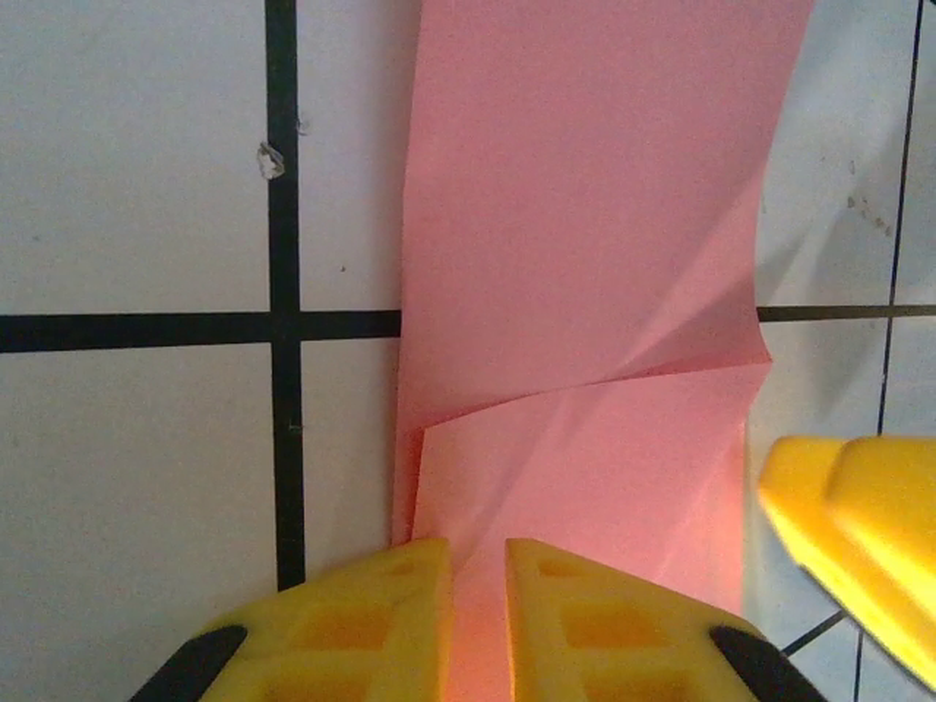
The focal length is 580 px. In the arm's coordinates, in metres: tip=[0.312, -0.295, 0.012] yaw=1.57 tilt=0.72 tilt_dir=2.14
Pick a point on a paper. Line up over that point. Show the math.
Paper: pixel (601, 262)
Where the gripper would land: (465, 559)
Error right in the image ≈ 0.032 m
Error up in the image ≈ 0.050 m
Image right, in the arm's axes = (cos(yaw), sin(yaw)) = (cos(1.57), sin(1.57)) = (0.001, 1.000)
Image up, in the arm's axes = (-sin(yaw), cos(yaw)) = (-1.000, 0.001)
Move = error right * image right + error up * image up = 0.032 * (0.001, 1.000) + 0.050 * (-1.000, 0.001) = (-0.050, 0.032) m
Goal = tip + move = (0.312, -0.295) + (-0.050, 0.032) = (0.262, -0.263) m
Length of the move = sqrt((-0.050)^2 + 0.032^2) = 0.059 m
Lined up before the move (within 0.02 m)? 0.059 >= 0.02, so no
